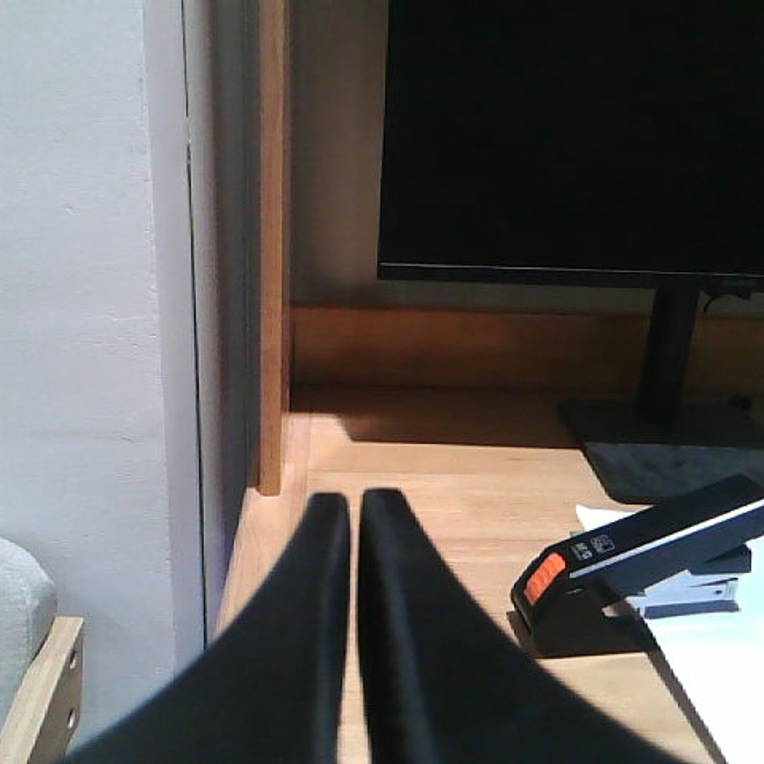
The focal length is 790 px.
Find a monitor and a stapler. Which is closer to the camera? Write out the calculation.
Monitor: pixel (678, 150), depth ≈ 55.6 cm
Stapler: pixel (675, 556), depth ≈ 43.5 cm
Depths: 43.5 < 55.6
Answer: stapler
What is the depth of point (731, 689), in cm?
40.4
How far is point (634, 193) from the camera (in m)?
0.565
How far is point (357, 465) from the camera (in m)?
0.633
